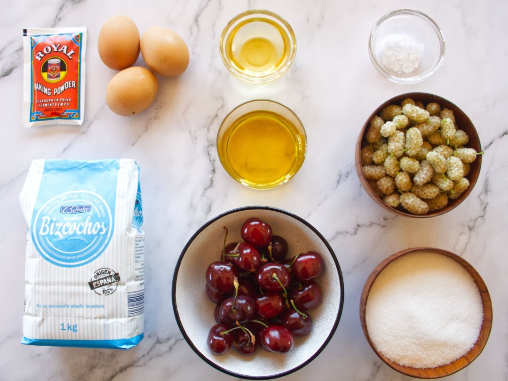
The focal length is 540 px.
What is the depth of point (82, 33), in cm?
58.6
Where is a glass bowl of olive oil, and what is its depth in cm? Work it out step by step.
Location: (261, 144)
Opposite edges: (218, 133), (304, 155)
Size in pixels = √((304 − 218)² + (155 − 133)²) = 89 px
True size ≈ 9.2 cm
Distance from the camera = focal length × true size / size in pixels = 540 × 9.2 / 89 = 55.8 cm
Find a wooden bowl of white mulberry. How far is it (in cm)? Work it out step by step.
Location: (418, 155)
Opposite edges: (356, 142), (480, 169)
Size in pixels = √((480 − 356)² + (169 − 142)²) = 127 px
True size ≈ 12.3 cm
Distance from the camera = focal length × true size / size in pixels = 540 × 12.3 / 127 = 52.3 cm
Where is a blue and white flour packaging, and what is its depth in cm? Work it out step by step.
Location: (83, 253)
Opposite edges: (82, 160), (84, 346)
Size in pixels = √((84 − 82)² + (346 − 160)²) = 186 px
True size ≈ 17.7 cm
Distance from the camera = focal length × true size / size in pixels = 540 × 17.7 / 186 = 51.4 cm
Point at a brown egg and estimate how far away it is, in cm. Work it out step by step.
Location: (119, 43)
Opposite edges: (118, 69), (120, 16)
Size in pixels = √((120 − 118)² + (69 − 16)²) = 53 px
True size ≈ 5.4 cm
Distance from the camera = focal length × true size / size in pixels = 540 × 5.4 / 53 = 55.0 cm
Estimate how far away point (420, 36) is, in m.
0.588
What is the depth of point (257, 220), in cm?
52.3
